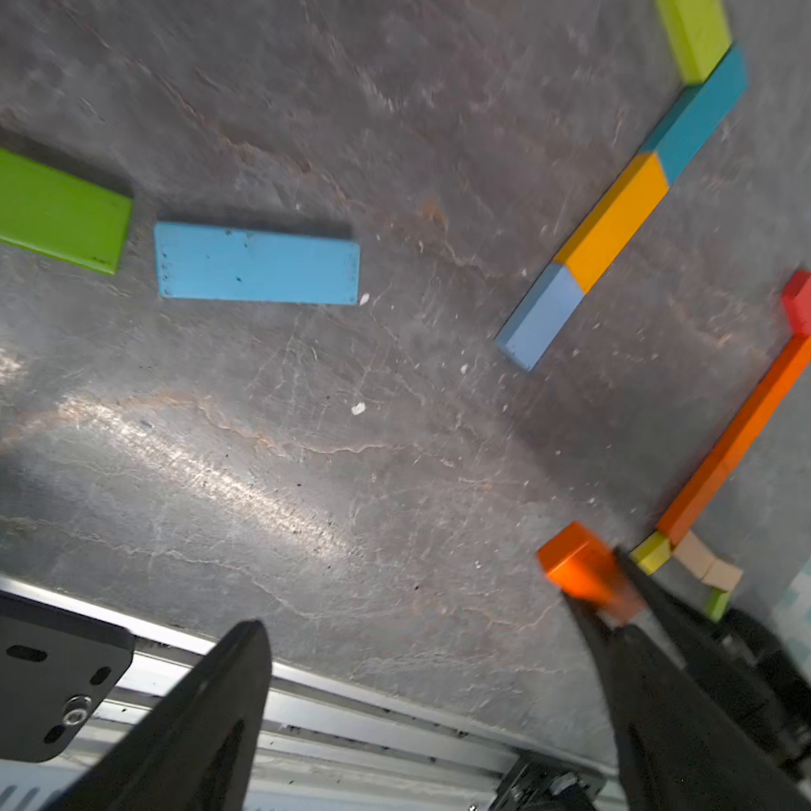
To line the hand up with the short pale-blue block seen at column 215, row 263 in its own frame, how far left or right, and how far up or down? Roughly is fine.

Left by 0.09 metres / up by 0.05 metres.

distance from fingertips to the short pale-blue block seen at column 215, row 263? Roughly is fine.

Around 0.17 metres.

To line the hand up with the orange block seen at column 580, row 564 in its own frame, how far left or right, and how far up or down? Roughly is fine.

Right by 0.07 metres / down by 0.09 metres.

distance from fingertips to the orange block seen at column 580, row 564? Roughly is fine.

Around 0.16 metres.

